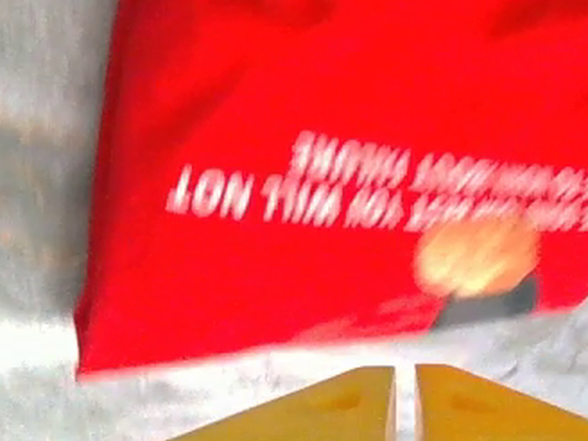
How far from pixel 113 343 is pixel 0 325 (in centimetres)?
3.5

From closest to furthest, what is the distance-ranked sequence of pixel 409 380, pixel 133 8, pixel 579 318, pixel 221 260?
1. pixel 409 380
2. pixel 133 8
3. pixel 221 260
4. pixel 579 318

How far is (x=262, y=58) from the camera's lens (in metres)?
0.182

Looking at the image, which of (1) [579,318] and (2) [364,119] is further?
(1) [579,318]

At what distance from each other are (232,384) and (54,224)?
90 millimetres

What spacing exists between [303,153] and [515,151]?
8.8 centimetres

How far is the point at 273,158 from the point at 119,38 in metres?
0.050

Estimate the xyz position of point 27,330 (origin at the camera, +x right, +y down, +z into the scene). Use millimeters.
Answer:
(-75, 31, 218)

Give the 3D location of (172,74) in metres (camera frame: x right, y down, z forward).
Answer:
(-0.030, -0.037, 0.180)

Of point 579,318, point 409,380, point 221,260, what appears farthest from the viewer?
point 579,318

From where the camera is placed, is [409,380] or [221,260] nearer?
[409,380]

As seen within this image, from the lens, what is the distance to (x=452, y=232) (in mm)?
234

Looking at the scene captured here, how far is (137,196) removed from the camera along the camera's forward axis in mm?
188

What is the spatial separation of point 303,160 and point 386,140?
28mm

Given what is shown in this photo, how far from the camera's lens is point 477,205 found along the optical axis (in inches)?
9.33

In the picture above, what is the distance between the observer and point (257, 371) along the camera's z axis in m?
0.264

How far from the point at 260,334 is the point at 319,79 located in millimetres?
78

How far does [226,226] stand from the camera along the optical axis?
0.196 metres

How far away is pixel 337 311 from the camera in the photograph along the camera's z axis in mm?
224

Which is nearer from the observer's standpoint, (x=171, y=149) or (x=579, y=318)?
(x=171, y=149)

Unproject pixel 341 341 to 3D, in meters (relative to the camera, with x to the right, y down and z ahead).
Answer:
(0.016, 0.039, 0.235)

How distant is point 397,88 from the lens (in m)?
0.206

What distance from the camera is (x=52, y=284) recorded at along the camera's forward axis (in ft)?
0.705
